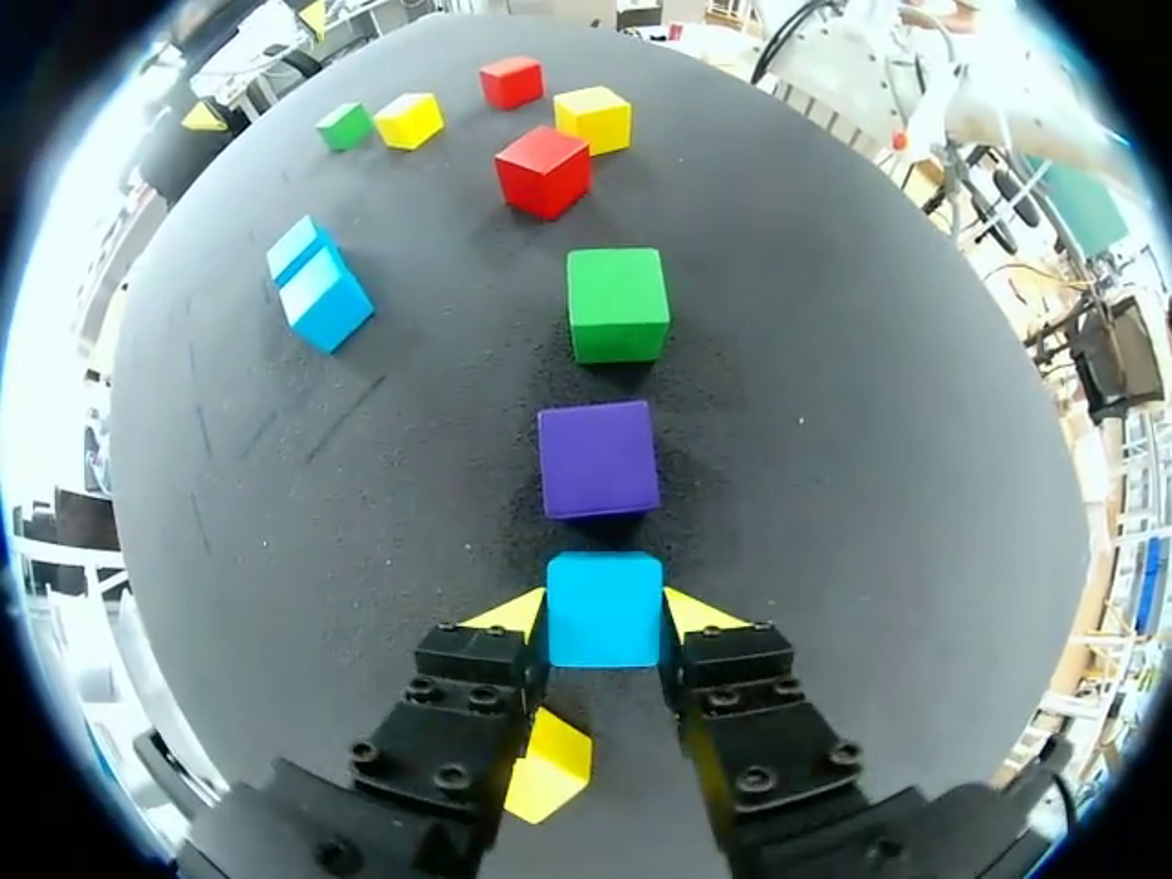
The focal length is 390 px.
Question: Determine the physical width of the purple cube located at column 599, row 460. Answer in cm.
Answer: 3.0

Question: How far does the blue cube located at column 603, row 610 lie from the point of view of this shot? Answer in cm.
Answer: 9.9

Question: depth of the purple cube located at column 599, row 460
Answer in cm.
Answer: 10.1

